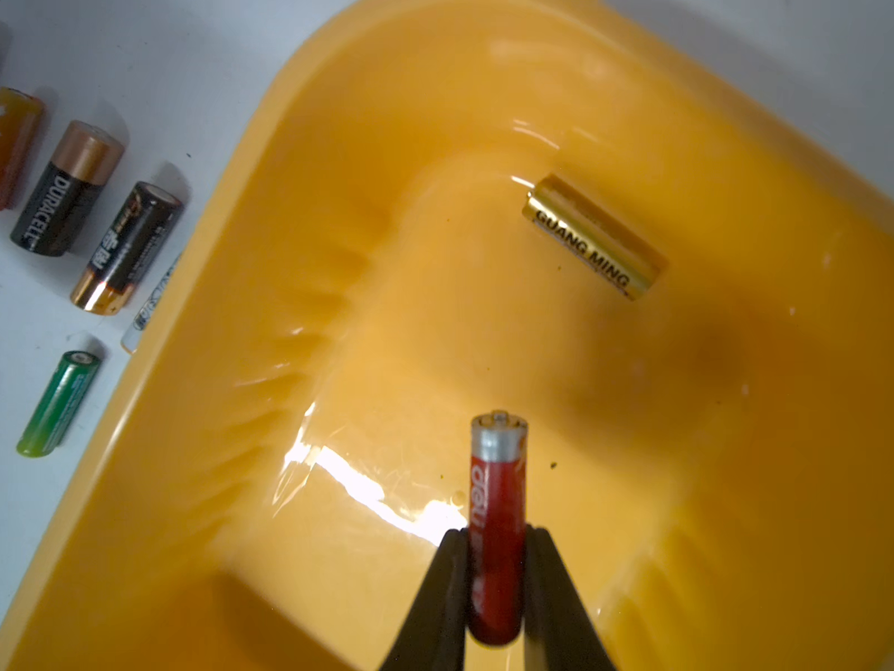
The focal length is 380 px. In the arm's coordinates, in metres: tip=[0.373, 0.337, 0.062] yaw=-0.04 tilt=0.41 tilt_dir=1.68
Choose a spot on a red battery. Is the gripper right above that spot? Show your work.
Red battery: pixel (497, 499)
Spot straight below the gripper: (491, 548)
Gap right in the picture ≈ 0.002 m
Gap up in the picture ≈ 0.018 m
Picture right, in the arm's axes = (cos(yaw), sin(yaw)) = (cos(-0.04), sin(-0.04)) = (0.999, -0.040)
Picture up, in the arm's axes = (-sin(yaw), cos(yaw)) = (0.040, 0.999)
Move = gap right × picture right + gap up × picture up = 0.002 × (0.999, -0.040) + 0.018 × (0.040, 0.999) = (0.003, 0.018) m
Target = tip + move = (0.373, 0.337) + (0.003, 0.018) = (0.376, 0.355) m
Length of the move = √(0.003² + 0.018²) = 0.018 m
Lined up (within 0.02 m)? 0.018 < 0.02, so yes
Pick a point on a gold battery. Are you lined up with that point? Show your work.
Gold battery: pixel (592, 236)
Spot straight below the gripper: (491, 548)
Gap right in the picture ≈ 0.030 m
Gap up in the picture ≈ 0.078 m
Picture right, in the arm's axes = (cos(yaw), sin(yaw)) = (cos(-0.04), sin(-0.04)) = (0.999, -0.040)
Picture up, in the arm's axes = (-sin(yaw), cos(yaw)) = (0.040, 0.999)
Move = gap right × picture right + gap up × picture up = 0.030 × (0.999, -0.040) + 0.078 × (0.040, 0.999) = (0.033, 0.077) m
Target = tip + move = (0.373, 0.337) + (0.033, 0.077) = (0.406, 0.414) m
Length of the move = √(0.033² + 0.077²) = 0.084 m
Lined up (within 0.02 m)? 0.084 ≥ 0.02, so no
